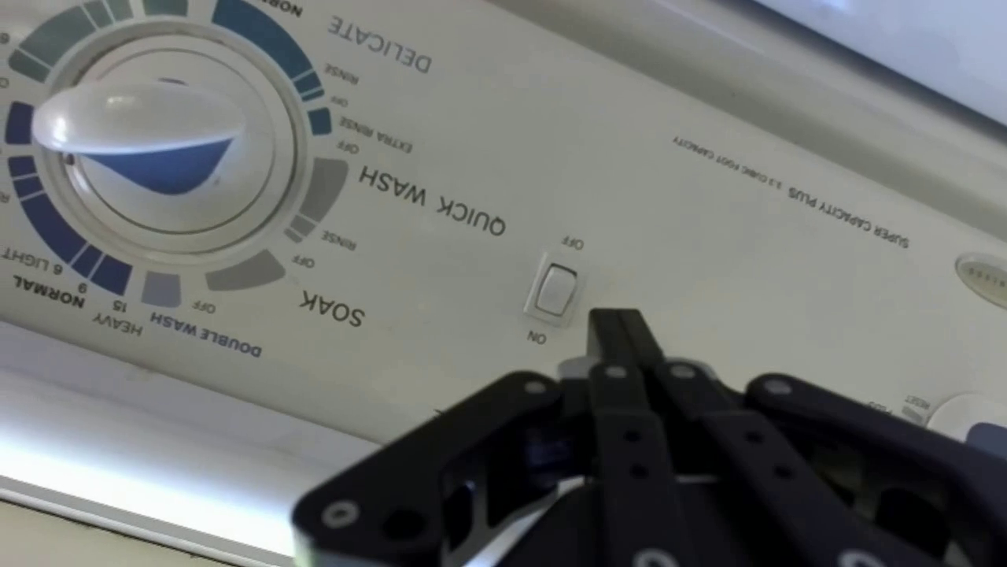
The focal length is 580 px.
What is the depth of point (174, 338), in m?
0.17
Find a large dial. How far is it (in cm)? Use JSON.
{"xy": [169, 142], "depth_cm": 14.1}
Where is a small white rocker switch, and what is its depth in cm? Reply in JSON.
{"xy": [555, 290], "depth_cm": 18.7}
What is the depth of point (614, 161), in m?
0.19
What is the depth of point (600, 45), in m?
0.20
